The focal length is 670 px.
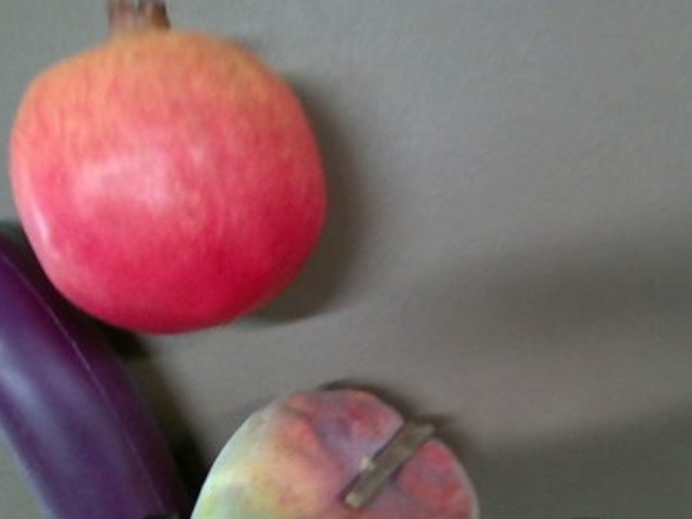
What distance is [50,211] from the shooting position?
6.29 inches

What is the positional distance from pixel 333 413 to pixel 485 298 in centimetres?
6.1

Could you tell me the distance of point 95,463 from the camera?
0.203 m

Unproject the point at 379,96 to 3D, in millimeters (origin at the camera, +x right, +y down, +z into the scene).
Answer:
(11, -51, 211)

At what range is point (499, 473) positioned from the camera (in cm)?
21.2

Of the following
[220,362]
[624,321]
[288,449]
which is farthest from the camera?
[220,362]

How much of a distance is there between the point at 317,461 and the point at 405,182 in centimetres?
9.0

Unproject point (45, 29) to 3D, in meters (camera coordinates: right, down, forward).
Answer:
(-0.097, -0.074, 0.231)

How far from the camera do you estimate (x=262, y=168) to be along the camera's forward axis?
16.3 cm

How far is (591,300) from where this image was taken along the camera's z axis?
20.1cm

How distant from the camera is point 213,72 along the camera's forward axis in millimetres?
159

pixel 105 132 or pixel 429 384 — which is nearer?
pixel 105 132

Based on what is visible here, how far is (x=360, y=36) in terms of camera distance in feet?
0.690

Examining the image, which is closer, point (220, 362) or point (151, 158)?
point (151, 158)

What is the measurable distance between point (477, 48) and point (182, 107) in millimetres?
95

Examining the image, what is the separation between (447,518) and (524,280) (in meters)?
0.077

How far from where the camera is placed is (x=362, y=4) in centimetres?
20.9

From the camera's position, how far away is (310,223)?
180 mm

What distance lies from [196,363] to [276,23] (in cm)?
11.5

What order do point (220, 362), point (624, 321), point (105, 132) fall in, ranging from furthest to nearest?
point (220, 362)
point (624, 321)
point (105, 132)

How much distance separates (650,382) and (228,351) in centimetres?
13.9

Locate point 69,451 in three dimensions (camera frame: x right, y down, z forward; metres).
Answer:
(-0.081, 0.057, 0.203)
